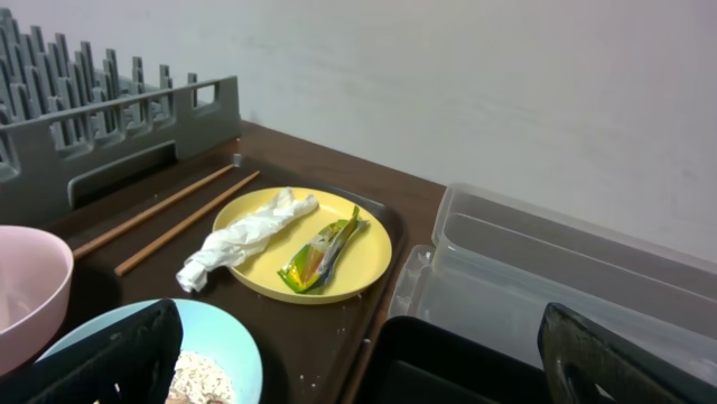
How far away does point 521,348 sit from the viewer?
297 mm

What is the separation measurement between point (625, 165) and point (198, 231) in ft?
1.881

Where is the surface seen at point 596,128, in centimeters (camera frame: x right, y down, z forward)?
(34.1, -10.2, 51.0)

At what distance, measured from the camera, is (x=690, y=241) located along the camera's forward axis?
0.527 metres

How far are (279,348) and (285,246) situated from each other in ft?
0.405

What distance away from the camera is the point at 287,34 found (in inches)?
23.66

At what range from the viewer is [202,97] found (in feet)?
1.806

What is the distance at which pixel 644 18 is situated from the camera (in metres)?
0.448

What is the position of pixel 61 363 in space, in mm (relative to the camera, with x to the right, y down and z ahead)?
(-53, 29, 65)

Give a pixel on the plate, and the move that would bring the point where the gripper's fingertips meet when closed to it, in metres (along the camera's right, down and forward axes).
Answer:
(370, 253), offset (0.016, 0.021, 0.295)

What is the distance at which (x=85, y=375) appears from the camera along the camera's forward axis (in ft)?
0.210

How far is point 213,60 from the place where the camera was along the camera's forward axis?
66.2 centimetres

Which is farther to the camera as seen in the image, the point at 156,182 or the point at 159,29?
the point at 159,29

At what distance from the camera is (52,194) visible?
345mm

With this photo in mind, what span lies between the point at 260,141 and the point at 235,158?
102 millimetres

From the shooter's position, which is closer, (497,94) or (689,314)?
(689,314)

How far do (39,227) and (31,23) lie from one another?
702 millimetres

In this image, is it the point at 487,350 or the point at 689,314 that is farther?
the point at 689,314
